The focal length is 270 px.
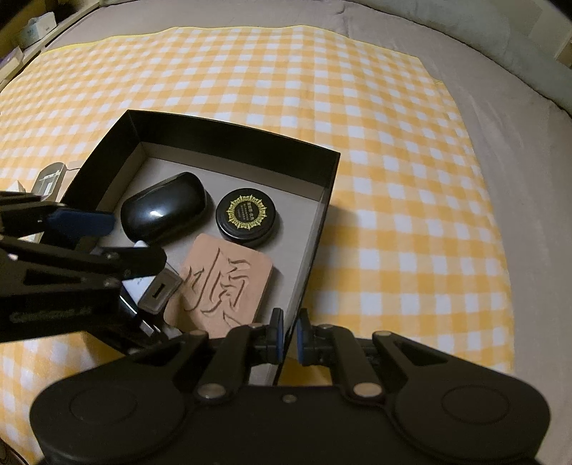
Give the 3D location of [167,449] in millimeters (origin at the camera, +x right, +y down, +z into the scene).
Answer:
(-23, 37, 34)

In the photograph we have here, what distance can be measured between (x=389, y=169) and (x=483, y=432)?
0.274m

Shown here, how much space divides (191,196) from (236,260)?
0.065 metres

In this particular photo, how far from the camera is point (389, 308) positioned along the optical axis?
210mm

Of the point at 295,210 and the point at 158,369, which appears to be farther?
the point at 295,210

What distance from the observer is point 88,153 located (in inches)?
9.36

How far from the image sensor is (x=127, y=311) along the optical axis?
0.509ft

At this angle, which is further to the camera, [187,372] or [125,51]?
[125,51]

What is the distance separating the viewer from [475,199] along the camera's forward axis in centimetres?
27.4

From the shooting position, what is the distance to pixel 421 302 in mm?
215

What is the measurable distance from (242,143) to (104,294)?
0.157 meters

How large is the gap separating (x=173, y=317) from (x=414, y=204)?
245 mm

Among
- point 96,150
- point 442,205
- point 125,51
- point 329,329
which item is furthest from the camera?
point 125,51

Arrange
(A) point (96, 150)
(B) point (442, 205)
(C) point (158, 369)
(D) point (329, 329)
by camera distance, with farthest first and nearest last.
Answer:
(B) point (442, 205) > (A) point (96, 150) > (D) point (329, 329) > (C) point (158, 369)

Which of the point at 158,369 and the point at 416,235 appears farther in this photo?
the point at 416,235

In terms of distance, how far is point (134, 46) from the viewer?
333mm

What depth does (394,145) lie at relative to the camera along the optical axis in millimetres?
285

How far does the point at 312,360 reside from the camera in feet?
0.295

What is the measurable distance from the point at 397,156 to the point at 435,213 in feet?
0.262

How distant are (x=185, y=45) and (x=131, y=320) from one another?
45.4cm

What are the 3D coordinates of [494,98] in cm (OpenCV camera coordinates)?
(46.8, -34.9, 41.1)

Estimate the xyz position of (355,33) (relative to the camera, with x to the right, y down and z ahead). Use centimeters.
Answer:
(13.0, -45.4, 41.6)

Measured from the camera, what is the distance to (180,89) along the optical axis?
0.290m
